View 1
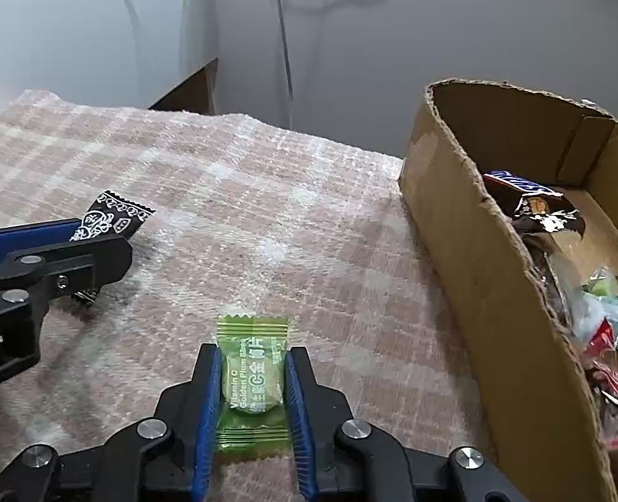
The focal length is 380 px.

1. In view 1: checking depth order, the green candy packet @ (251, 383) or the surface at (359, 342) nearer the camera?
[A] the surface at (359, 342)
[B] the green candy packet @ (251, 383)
[B] the green candy packet @ (251, 383)
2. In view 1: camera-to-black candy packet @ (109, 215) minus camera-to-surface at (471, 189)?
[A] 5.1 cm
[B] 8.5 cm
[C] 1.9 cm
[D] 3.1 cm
[D] 3.1 cm
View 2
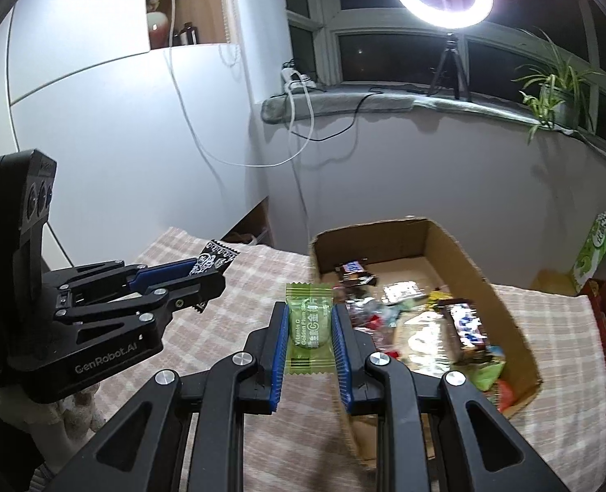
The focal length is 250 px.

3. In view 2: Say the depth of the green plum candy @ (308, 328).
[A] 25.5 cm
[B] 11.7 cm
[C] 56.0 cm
[B] 11.7 cm
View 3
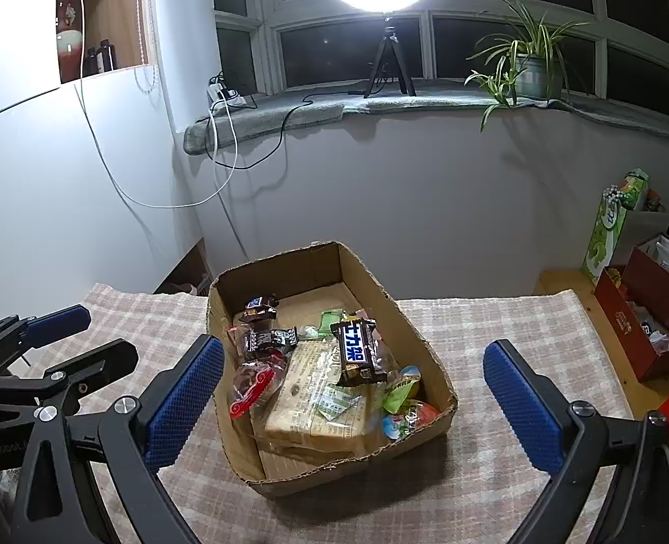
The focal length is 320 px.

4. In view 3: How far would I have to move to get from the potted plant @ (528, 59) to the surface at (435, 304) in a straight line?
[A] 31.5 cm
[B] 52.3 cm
[B] 52.3 cm
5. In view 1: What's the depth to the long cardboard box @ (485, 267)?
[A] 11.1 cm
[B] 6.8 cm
[A] 11.1 cm
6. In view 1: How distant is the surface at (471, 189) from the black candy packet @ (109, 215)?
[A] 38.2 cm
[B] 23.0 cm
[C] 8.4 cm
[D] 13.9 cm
[D] 13.9 cm
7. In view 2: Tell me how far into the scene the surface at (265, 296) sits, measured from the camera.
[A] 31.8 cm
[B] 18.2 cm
[A] 31.8 cm
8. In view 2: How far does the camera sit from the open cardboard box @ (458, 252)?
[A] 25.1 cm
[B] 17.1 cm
[A] 25.1 cm
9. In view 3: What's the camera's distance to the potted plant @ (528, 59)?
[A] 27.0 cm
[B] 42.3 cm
[B] 42.3 cm
